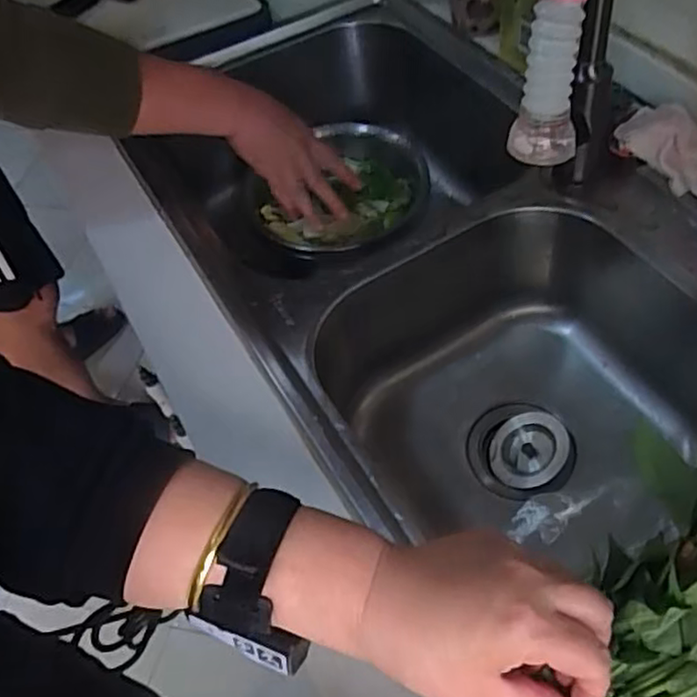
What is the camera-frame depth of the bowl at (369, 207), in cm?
85.0
